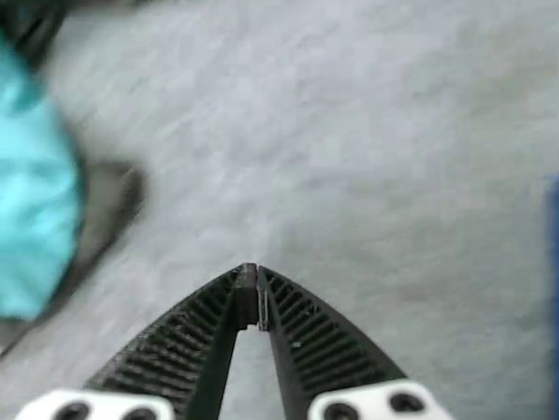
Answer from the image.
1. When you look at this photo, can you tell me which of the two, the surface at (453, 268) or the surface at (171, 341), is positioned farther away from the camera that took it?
I think the surface at (453, 268).
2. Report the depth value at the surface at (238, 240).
Its depth is about 14.5 centimeters.
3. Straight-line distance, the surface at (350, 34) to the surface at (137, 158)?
My estimate is 8.6 centimeters.
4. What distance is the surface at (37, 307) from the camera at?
Roughly 12.9 centimeters from the viewpoint.
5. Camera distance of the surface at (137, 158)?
Its depth is about 14.5 centimeters.
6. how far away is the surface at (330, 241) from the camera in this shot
About 14.6 centimeters from the camera.
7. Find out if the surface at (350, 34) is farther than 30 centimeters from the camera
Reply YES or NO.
NO
